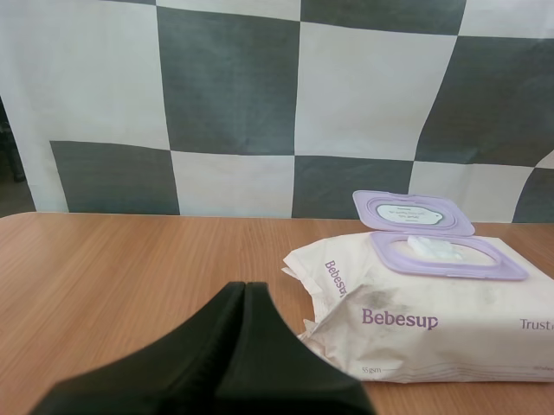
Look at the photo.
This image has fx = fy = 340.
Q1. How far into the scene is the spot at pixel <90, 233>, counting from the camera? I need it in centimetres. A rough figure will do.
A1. The picture puts the spot at pixel <90, 233> at a depth of 41 cm.

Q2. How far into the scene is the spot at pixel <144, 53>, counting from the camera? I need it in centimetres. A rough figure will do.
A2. The picture puts the spot at pixel <144, 53> at a depth of 37 cm.

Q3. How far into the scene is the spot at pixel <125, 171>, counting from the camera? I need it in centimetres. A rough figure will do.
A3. The picture puts the spot at pixel <125, 171> at a depth of 43 cm.

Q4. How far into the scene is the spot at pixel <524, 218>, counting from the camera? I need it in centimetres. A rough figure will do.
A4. The picture puts the spot at pixel <524, 218> at a depth of 47 cm.

